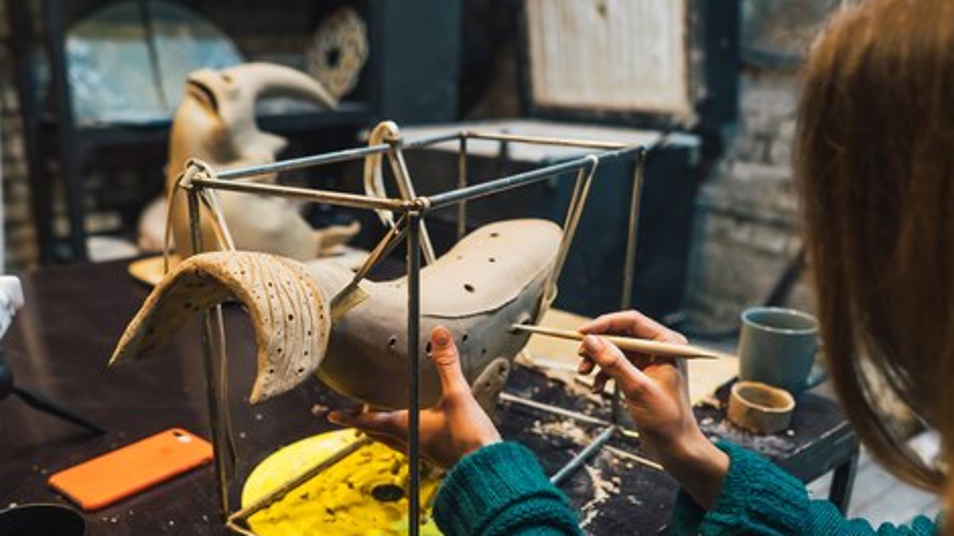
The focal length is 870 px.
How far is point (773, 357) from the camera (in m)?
1.029
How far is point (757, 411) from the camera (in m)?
0.981
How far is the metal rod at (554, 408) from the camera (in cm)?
99.6
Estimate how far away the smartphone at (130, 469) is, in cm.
89.2
